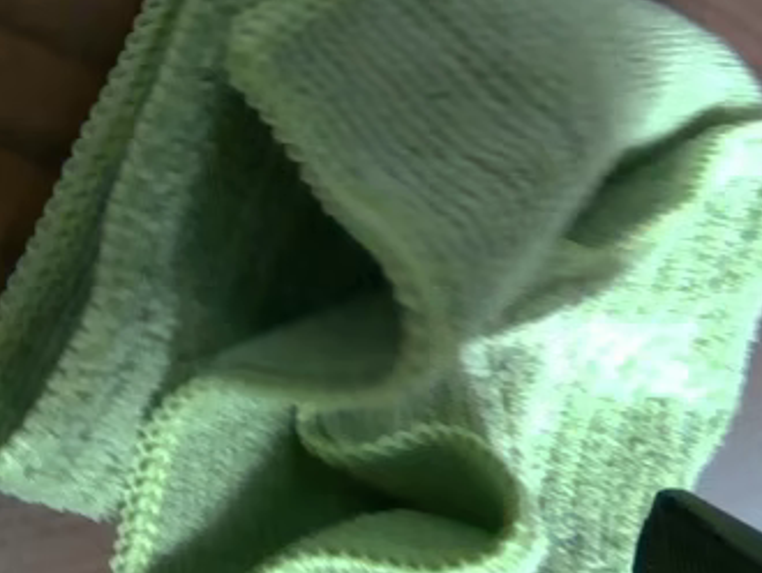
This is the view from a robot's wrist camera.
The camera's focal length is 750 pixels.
Right now, the cloth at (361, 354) is 0.025 metres from the gripper tips.
